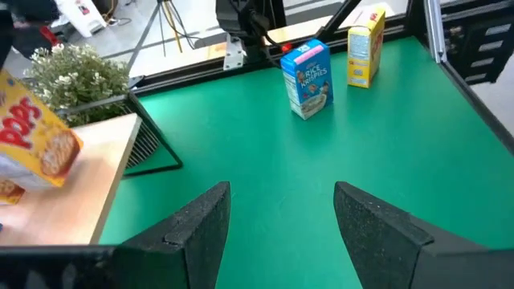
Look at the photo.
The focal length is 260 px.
Q: What's the grasp width for the loose blue box near column 307, row 78 in cm?
A: The loose blue box near column 307, row 78: about 8.3 cm.
Q: Longest visible extent of the loose yellow box near column 363, row 54 in cm?
A: 12.4 cm end to end.
